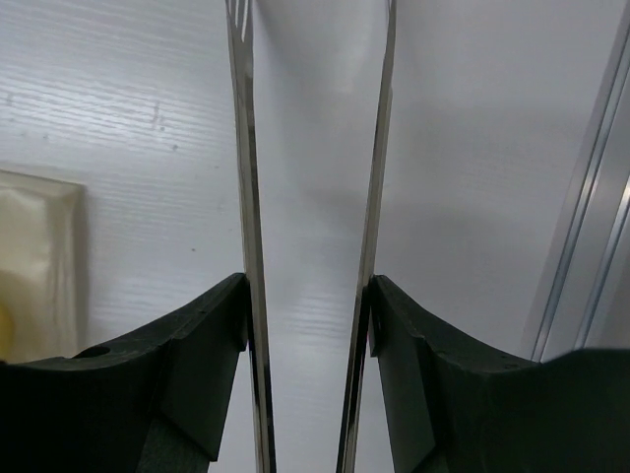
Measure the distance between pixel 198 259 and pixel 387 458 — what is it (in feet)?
0.597

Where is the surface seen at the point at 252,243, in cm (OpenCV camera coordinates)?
(-3.9, 0.6, 21.4)

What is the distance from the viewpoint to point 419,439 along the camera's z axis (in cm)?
7.6

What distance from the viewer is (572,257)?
0.769 feet

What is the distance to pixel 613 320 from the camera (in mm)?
249

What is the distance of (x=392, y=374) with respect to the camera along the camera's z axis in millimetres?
107

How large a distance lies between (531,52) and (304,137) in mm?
129

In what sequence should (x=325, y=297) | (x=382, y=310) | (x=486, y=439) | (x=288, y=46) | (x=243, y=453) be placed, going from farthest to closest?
(x=243, y=453)
(x=325, y=297)
(x=288, y=46)
(x=382, y=310)
(x=486, y=439)

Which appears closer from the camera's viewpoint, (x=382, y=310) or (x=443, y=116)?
(x=382, y=310)

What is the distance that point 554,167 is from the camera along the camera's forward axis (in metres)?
0.220

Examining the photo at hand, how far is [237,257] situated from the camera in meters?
0.215

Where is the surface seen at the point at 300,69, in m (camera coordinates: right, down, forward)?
(-0.012, -0.083, 0.195)

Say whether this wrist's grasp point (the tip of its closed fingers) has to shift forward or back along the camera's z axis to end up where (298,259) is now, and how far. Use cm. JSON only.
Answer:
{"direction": "forward", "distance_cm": 7.0}

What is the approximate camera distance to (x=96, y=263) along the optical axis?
209 mm

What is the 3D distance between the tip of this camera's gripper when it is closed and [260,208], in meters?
0.075

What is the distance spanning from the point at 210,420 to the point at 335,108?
6.12 inches

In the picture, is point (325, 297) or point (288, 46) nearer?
point (288, 46)

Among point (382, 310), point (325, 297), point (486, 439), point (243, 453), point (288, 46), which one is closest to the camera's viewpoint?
point (486, 439)

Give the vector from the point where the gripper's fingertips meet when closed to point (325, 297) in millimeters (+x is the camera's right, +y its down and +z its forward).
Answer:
(7, 18, 77)

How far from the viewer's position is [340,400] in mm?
243

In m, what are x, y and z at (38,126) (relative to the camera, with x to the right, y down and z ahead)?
(-0.143, -0.054, 0.191)

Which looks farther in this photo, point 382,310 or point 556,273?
point 556,273

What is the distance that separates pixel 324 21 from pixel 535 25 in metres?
0.112

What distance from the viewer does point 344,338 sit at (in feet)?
0.765

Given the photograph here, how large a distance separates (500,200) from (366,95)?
0.321 feet

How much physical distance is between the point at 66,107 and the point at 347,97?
14.1cm

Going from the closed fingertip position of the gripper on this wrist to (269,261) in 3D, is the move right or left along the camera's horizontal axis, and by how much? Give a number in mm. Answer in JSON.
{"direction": "left", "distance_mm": 25}
